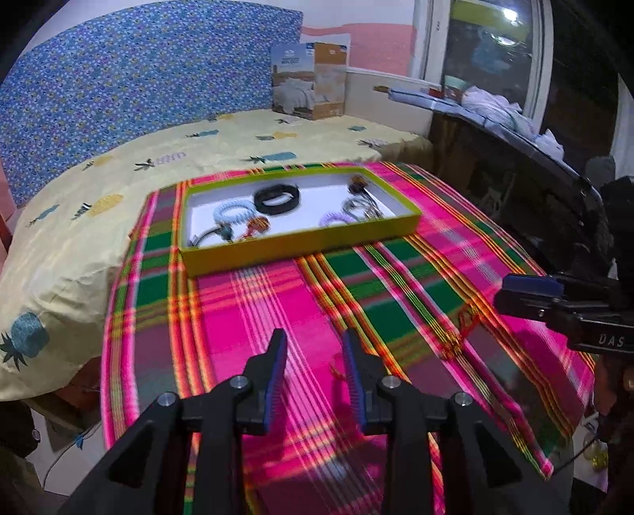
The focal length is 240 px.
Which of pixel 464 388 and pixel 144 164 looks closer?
pixel 464 388

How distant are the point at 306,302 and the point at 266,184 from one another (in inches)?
8.15

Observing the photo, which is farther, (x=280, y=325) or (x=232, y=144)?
(x=232, y=144)

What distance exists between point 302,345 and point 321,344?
0.046 feet

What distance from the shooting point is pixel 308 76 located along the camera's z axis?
1.061m

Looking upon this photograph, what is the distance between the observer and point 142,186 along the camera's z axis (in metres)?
0.524

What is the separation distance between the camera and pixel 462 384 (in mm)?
155

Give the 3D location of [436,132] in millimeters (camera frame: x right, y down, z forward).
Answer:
(675, -763, 1052)

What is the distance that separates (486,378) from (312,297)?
0.175 metres

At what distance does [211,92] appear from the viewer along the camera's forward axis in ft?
3.386

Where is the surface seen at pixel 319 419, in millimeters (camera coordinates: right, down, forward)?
(4, 96, 138)

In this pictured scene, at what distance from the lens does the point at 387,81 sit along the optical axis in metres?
1.069

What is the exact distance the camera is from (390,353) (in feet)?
0.580

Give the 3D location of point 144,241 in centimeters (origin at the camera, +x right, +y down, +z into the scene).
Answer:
(-20.8, -3.7, 24.6)

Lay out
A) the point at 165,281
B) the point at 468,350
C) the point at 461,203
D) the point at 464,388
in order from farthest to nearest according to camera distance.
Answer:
the point at 461,203 > the point at 165,281 > the point at 468,350 > the point at 464,388

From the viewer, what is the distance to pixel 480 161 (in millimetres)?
1026

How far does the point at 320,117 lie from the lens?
127.5 centimetres

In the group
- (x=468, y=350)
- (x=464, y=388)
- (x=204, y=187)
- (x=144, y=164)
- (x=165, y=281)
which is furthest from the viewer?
(x=144, y=164)

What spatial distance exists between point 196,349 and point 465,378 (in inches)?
8.54

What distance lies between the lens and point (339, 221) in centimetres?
29.7

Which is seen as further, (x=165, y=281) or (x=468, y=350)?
(x=165, y=281)

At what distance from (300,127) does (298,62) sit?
0.504 meters

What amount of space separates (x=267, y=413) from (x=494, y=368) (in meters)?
0.208
